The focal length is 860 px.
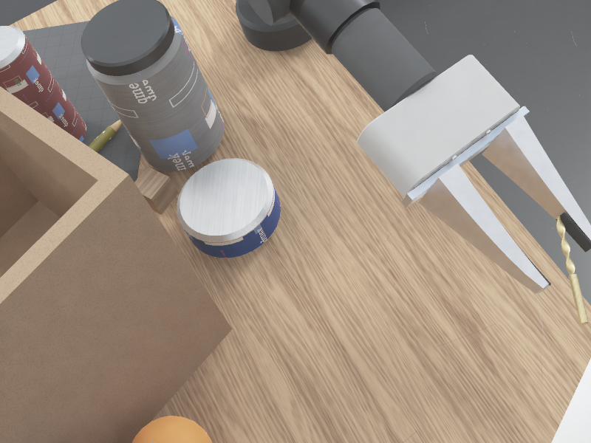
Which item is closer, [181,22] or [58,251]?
[58,251]

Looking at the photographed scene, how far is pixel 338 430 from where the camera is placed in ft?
2.07

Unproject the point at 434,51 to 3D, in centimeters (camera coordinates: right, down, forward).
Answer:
(28.4, -35.0, 176.5)

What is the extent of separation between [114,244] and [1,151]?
0.24 metres

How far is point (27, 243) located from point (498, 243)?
44.1cm

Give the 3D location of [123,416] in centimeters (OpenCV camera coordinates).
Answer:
(-12.7, 14.4, 63.4)

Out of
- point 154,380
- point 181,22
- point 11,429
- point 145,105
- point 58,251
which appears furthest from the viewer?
point 181,22

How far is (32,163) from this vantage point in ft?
2.13

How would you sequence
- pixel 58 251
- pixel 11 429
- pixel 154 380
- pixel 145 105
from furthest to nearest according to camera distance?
pixel 145 105, pixel 154 380, pixel 11 429, pixel 58 251

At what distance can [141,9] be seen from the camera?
701 millimetres

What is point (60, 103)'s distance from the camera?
79.4 centimetres

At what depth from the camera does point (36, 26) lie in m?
0.95

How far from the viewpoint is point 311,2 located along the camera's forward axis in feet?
1.94

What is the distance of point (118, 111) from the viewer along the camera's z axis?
0.73 m

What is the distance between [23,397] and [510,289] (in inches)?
14.21

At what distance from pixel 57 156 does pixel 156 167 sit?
0.794ft

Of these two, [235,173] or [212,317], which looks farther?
[235,173]

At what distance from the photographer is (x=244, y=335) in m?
0.69

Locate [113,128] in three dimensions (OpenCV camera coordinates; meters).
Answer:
(-0.176, -0.090, 0.829)

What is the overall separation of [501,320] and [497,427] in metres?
0.08

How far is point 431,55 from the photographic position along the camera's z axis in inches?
69.34

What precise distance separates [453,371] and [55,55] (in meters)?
0.55
